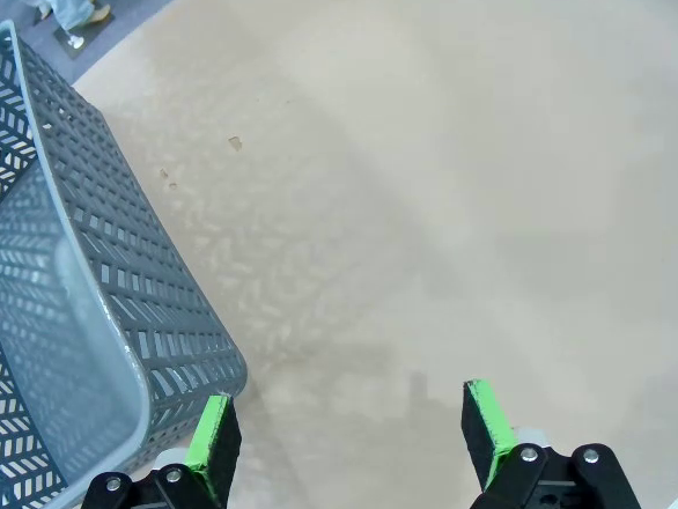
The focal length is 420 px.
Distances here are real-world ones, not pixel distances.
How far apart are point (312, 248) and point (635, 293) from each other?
214 millimetres

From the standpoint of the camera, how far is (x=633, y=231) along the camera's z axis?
0.758ft

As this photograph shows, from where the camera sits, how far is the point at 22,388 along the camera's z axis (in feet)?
0.89

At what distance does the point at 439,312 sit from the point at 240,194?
0.15 metres

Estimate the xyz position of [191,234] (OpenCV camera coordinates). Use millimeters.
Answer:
(-101, -14, 275)

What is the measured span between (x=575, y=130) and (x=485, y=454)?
0.785 feet

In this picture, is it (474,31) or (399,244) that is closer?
(399,244)

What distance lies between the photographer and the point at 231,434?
0.382ft

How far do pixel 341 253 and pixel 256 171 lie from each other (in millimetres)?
82

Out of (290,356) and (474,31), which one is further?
(474,31)

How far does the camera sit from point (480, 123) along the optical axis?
0.852 ft

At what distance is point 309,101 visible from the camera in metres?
0.28

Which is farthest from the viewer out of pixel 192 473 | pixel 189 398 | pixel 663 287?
pixel 663 287

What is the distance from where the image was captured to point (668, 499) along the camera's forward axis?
191 millimetres

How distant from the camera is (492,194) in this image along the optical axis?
0.25 m

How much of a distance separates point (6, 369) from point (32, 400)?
4.2 centimetres

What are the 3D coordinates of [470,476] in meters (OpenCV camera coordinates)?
(0.079, 0.134, 0.220)

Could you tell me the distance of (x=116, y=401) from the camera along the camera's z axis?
25.8cm

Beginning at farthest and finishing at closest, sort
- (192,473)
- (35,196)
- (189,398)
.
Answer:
1. (35,196)
2. (189,398)
3. (192,473)

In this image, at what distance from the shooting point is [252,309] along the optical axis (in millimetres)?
259

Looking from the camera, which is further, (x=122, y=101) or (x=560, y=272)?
(x=122, y=101)

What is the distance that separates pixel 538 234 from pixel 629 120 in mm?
124

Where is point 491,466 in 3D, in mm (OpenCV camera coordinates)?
(40, 55, 95)
